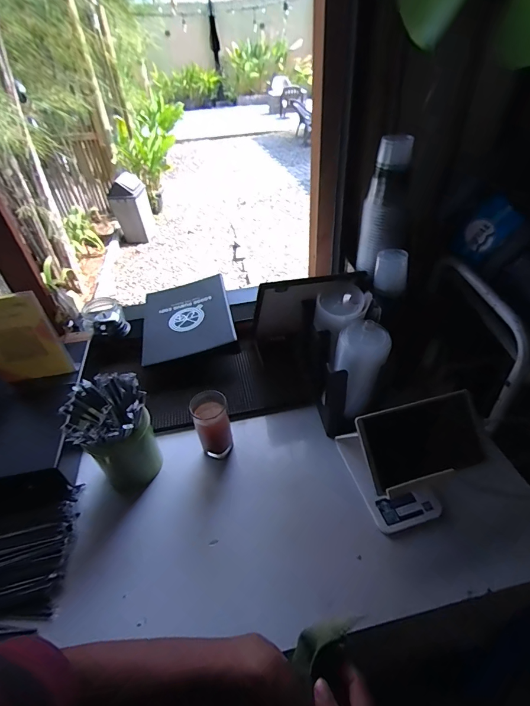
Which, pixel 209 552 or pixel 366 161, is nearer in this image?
pixel 209 552

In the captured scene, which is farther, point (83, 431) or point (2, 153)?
point (2, 153)

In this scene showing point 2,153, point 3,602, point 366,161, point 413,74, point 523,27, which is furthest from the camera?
point 2,153

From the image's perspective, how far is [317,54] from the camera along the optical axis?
2.190 feet

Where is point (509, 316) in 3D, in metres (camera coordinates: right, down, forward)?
(0.426, -0.065, 0.628)

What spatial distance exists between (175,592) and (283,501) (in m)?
0.224

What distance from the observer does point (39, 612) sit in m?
0.538

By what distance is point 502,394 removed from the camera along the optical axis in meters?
0.685

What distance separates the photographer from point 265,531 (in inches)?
24.75

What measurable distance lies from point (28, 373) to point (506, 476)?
934 mm

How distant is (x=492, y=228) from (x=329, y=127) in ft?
1.222

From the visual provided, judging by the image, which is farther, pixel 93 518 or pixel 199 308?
pixel 199 308

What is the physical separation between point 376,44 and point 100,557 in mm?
983

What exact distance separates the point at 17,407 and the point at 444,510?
0.837 metres

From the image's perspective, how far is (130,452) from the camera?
72.7 centimetres

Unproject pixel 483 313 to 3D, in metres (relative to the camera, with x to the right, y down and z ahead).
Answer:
(0.450, -0.081, 0.741)

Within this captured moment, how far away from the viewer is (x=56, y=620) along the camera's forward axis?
1.738 ft

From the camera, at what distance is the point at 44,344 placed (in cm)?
74.9

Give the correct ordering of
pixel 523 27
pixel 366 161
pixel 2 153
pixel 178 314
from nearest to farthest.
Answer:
1. pixel 523 27
2. pixel 366 161
3. pixel 178 314
4. pixel 2 153

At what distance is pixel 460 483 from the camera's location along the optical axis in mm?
632

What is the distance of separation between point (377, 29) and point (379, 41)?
0.018 metres

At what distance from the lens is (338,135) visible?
0.725m

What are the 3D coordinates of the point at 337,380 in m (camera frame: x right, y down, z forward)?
(0.132, 0.050, 0.658)
